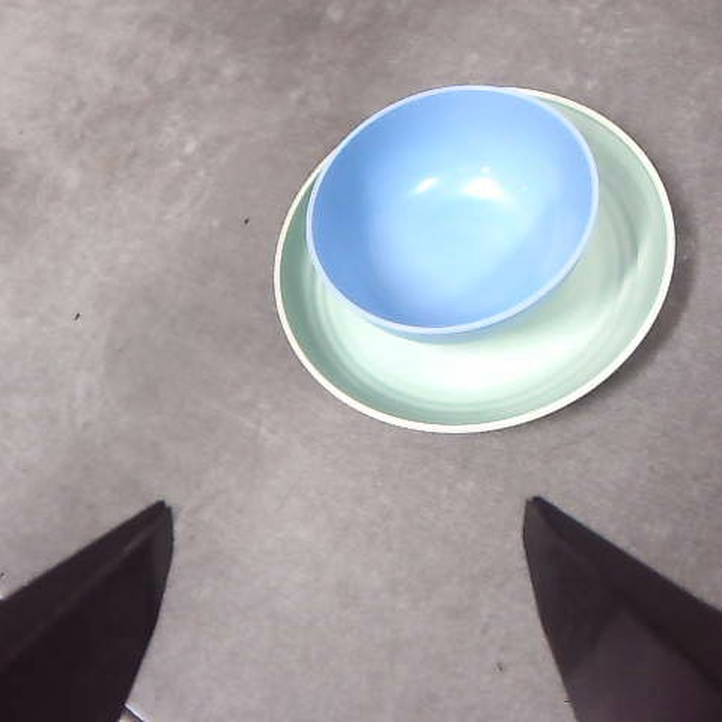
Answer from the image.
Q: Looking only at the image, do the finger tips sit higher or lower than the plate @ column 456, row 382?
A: Lower.
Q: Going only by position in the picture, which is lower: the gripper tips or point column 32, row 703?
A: Point column 32, row 703.
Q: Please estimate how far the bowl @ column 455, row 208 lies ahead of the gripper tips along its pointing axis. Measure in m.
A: 0.288 meters.
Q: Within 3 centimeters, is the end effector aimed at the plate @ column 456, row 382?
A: No.
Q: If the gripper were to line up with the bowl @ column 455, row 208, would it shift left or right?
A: Right.
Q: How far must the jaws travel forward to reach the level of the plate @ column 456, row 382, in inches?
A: 8.2 inches.
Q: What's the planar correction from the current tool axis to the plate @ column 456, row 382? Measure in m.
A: Right by 0.054 meters / down by 0.062 meters.
